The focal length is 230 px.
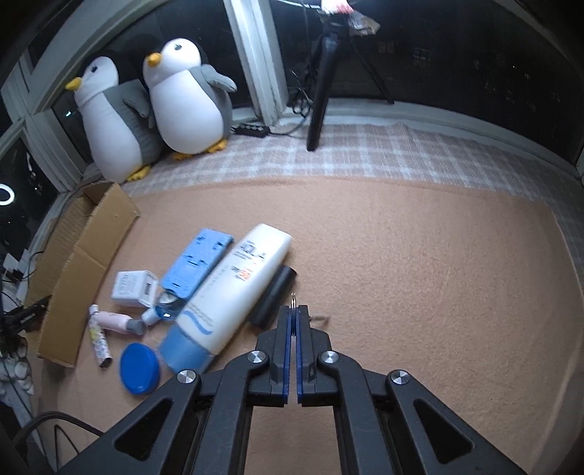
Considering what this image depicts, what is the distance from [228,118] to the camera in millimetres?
302

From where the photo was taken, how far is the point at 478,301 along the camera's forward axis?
14.6 centimetres

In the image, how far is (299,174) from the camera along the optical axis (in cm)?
25.6

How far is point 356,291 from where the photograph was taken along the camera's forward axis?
0.568 feet

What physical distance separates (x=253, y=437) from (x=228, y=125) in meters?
0.396

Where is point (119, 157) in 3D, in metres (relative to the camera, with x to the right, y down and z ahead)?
(-0.317, -0.176, 0.293)

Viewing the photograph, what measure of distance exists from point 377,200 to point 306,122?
20.4 centimetres

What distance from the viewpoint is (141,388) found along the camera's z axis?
13.6 cm

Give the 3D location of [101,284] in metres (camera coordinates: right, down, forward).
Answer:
(-0.257, 0.040, 0.219)

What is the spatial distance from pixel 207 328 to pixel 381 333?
0.126m

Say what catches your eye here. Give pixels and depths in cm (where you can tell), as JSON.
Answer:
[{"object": "patterned stick", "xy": [98, 338]}, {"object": "small metal key ring", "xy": [293, 300]}, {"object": "black cylinder", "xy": [273, 296], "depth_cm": 16.7}, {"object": "pink tube", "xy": [116, 321], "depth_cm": 16.8}, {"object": "box", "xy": [83, 270]}, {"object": "blue lid", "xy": [139, 368], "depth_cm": 14.6}]

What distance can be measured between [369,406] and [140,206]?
36.8 centimetres

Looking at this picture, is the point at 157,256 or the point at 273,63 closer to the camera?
the point at 157,256

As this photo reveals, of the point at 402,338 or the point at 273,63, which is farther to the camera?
the point at 273,63

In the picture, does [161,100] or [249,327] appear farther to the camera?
[161,100]

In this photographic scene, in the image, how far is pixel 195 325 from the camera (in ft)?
0.478

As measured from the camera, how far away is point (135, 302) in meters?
0.178

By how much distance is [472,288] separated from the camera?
0.501ft
